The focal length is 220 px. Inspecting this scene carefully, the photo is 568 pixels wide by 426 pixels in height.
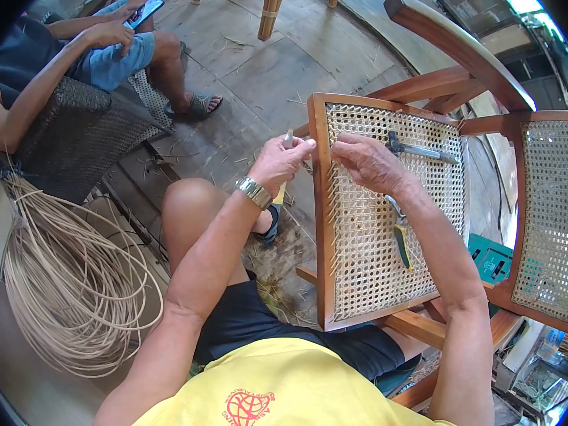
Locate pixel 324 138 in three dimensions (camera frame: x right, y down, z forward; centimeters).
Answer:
(7.5, -14.1, 39.1)

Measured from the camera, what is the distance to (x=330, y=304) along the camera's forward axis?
423 mm

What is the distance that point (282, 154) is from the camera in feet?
1.05

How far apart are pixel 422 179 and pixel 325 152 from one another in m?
0.25

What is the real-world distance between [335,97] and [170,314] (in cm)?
48.1

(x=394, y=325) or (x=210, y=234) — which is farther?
(x=394, y=325)

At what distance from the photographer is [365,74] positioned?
0.84 metres

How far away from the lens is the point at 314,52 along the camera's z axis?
0.80 metres

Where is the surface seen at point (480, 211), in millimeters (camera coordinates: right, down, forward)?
(1222, -30, 950)

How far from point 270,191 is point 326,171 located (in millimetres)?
125

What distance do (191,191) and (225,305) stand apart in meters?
0.25

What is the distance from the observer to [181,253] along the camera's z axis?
0.34m

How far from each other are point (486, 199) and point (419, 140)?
1.16 meters

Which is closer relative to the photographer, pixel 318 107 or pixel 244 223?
pixel 244 223

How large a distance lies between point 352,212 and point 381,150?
5.56 inches

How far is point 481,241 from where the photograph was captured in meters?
0.87

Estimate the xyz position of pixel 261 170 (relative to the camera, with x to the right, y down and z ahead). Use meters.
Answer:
(-0.032, -0.061, 0.309)

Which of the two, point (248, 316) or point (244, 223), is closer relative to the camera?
point (244, 223)

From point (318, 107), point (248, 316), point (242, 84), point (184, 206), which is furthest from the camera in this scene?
point (242, 84)

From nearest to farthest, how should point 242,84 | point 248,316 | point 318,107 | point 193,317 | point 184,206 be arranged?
point 193,317, point 184,206, point 318,107, point 248,316, point 242,84

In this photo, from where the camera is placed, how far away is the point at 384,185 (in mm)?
316

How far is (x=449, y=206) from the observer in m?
0.45

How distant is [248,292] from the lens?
43.8 cm
